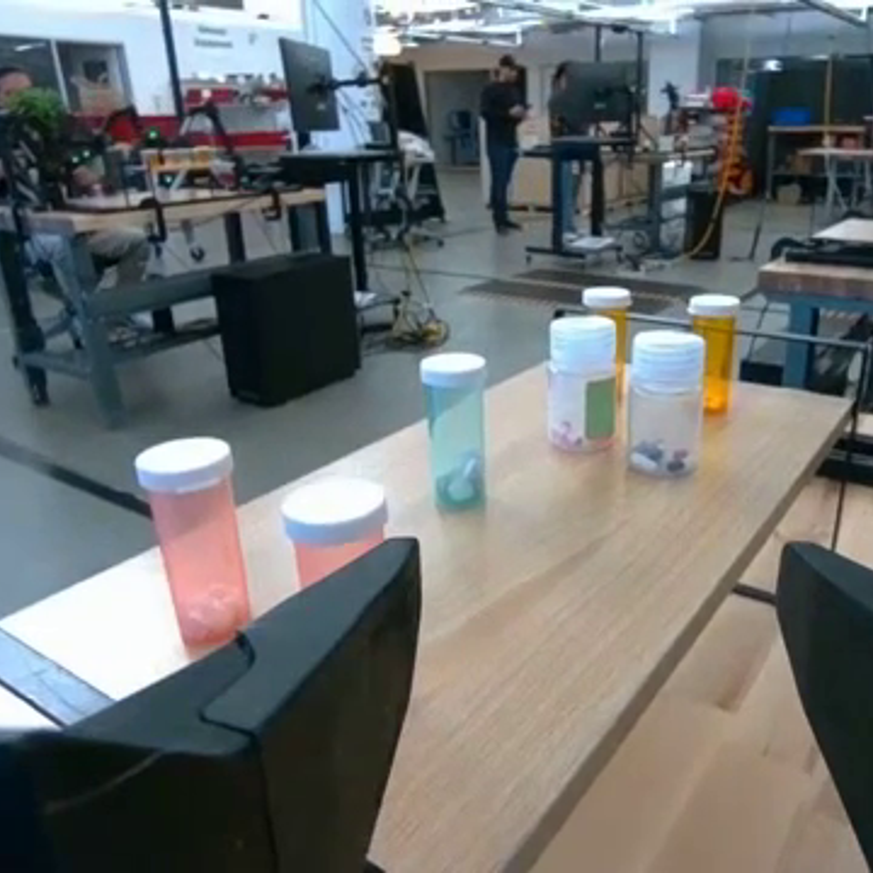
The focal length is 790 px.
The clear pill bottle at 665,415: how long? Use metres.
About 0.064 metres.
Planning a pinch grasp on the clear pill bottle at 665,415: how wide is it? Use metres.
About 0.032 metres.
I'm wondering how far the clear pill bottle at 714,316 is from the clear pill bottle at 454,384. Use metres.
About 0.170 metres.
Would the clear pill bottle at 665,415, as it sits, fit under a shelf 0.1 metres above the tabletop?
Yes.
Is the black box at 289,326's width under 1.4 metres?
Yes.
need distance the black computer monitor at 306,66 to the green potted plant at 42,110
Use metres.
About 1.113 metres.
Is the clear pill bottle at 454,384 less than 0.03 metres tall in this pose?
No.
